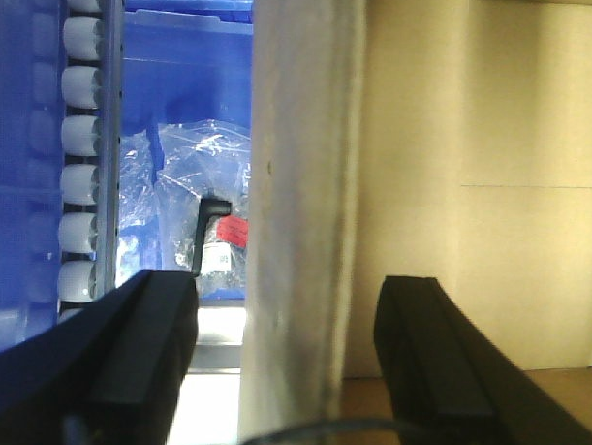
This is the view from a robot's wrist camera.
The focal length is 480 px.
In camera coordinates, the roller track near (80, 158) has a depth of 358 mm.
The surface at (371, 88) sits 316 mm from the camera.
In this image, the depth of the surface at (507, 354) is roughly 340 mm.
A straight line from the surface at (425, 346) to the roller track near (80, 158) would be 334 mm long.
